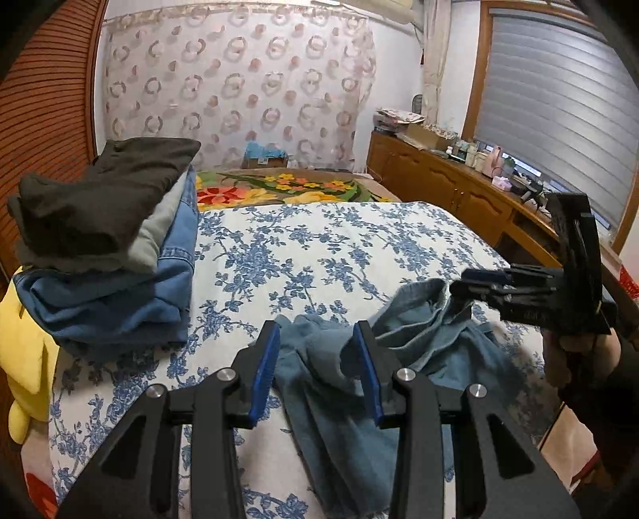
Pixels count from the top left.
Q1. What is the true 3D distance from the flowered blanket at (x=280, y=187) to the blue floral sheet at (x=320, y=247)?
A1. Just about 0.951 meters.

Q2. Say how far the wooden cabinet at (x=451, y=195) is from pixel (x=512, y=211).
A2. roughly 0.463 meters

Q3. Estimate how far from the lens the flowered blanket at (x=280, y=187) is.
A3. Close to 1.176 meters.

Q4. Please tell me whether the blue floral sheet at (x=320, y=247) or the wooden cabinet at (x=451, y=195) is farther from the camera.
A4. the wooden cabinet

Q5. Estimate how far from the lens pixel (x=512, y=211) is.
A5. Its depth is about 0.998 meters.

